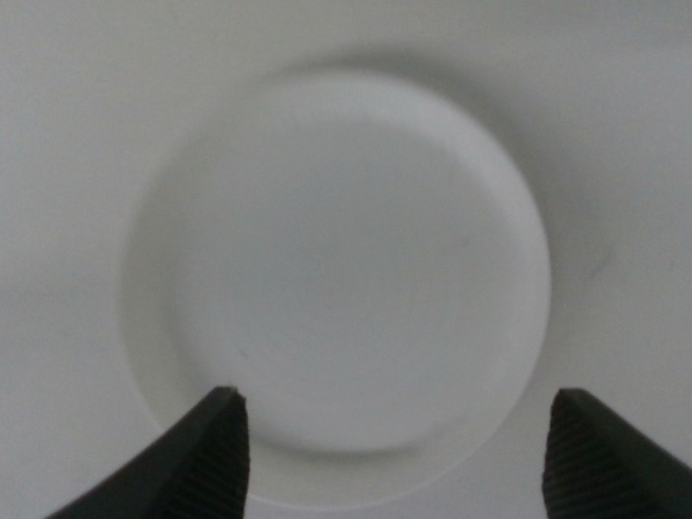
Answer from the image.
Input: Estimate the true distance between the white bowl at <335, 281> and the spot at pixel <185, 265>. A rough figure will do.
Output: 7 cm
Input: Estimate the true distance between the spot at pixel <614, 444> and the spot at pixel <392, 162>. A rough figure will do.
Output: 21 cm
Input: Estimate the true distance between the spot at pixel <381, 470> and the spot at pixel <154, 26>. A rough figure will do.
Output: 23 cm
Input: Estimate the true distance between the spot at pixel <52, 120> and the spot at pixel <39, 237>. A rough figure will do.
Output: 6 cm
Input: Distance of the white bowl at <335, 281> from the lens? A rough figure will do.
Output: 29 cm
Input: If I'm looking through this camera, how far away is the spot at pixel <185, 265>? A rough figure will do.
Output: 30 cm
